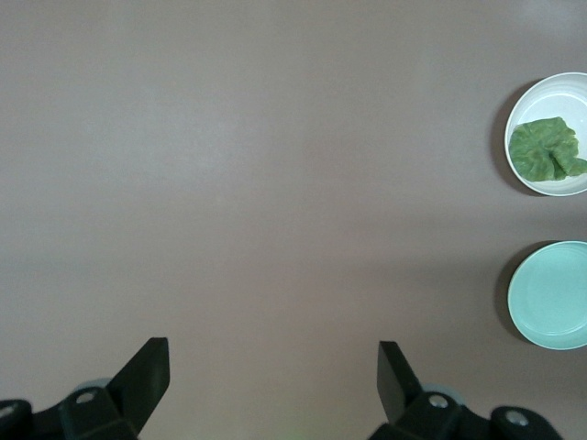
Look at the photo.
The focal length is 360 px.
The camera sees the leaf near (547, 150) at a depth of 59.2 cm.
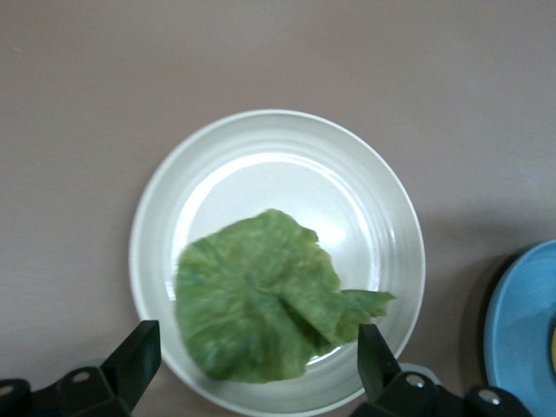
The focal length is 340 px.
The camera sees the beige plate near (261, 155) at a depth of 24.4 cm.
